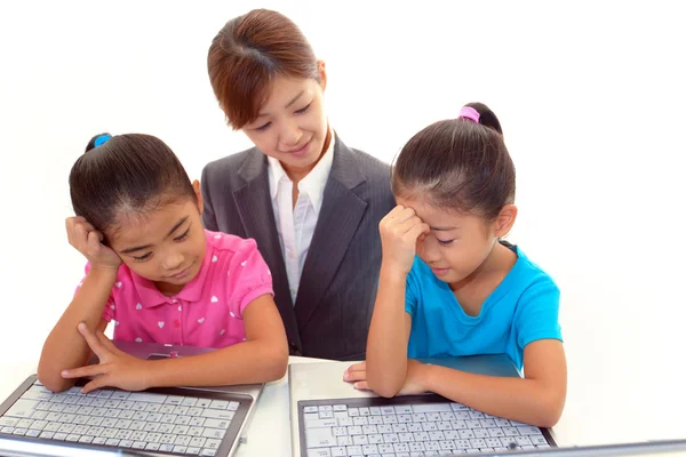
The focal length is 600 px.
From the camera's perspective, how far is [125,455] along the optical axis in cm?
48

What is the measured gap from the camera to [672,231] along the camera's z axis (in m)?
2.12

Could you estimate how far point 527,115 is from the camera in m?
2.13

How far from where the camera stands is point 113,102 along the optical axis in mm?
2291

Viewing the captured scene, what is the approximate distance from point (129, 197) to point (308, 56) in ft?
1.65

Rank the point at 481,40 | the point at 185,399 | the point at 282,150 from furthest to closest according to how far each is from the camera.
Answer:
the point at 481,40 > the point at 282,150 > the point at 185,399

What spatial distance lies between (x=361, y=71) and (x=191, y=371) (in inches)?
56.8

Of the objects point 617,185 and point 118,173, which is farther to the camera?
point 617,185

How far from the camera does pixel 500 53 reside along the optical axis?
208 cm

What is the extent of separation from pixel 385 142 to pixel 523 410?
4.74ft

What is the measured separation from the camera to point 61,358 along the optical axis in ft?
3.46

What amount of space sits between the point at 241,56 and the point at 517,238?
4.53ft

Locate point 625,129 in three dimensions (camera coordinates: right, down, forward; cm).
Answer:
(97, -34, 206)

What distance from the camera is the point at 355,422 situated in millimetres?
925

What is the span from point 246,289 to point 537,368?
57 cm

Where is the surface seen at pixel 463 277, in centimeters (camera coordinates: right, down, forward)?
(22, 9, 112)

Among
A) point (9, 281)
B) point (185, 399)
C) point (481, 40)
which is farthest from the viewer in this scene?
point (9, 281)

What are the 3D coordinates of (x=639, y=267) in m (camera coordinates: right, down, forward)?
(1.07, 0.14, 2.17)

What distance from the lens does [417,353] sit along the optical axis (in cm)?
128

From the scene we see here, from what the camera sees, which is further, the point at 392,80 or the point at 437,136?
the point at 392,80

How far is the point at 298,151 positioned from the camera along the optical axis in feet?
4.50

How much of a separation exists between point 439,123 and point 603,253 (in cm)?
140
